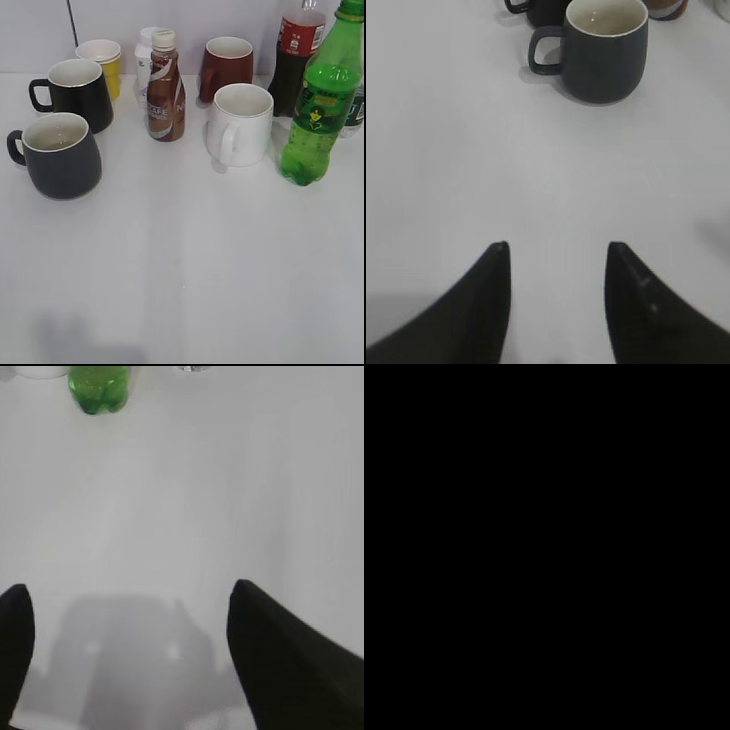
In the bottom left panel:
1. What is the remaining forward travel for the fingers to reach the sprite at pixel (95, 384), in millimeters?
265 mm or so.
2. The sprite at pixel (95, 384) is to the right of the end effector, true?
No.
